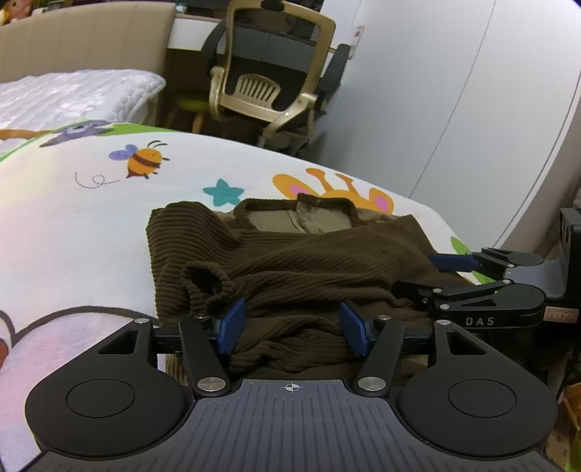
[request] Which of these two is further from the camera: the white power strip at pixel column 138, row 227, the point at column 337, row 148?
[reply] Not in view.
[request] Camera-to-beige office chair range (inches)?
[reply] 38.3 inches.
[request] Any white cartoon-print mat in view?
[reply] Yes.
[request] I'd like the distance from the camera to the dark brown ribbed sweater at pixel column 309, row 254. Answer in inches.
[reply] 7.6 inches.
